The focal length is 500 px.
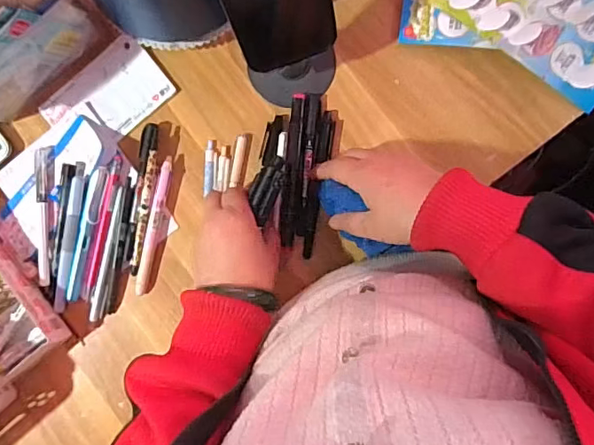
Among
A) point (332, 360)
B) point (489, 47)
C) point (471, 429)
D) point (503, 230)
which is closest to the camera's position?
point (471, 429)

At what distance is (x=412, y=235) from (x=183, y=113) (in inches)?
10.79

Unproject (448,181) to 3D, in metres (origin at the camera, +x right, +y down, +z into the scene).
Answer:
(0.107, -0.029, 0.359)

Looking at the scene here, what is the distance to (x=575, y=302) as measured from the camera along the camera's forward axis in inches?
12.19

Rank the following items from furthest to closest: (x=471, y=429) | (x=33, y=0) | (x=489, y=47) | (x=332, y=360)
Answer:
(x=489, y=47) > (x=33, y=0) > (x=332, y=360) > (x=471, y=429)

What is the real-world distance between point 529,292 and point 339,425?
162mm

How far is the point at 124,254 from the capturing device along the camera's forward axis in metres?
0.509

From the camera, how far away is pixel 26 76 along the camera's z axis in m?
0.488

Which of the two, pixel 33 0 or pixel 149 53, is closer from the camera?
pixel 33 0

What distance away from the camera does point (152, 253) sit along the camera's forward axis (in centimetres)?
50.6

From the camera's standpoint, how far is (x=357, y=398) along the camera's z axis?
0.240m

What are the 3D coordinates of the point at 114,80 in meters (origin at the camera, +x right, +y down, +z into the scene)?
(-0.185, -0.145, 0.513)

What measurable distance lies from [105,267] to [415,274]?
0.310 meters

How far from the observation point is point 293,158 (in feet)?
1.619

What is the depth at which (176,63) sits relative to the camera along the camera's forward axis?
51.7 cm

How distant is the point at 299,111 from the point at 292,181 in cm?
6.9

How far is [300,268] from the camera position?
502 mm

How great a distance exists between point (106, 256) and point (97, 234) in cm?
2.4

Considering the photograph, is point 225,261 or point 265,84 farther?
point 265,84

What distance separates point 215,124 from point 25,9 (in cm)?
18.7

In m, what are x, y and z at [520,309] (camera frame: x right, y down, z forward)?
(0.144, 0.056, 0.324)

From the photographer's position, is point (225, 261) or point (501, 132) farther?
point (501, 132)

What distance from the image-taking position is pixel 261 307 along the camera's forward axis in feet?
1.420
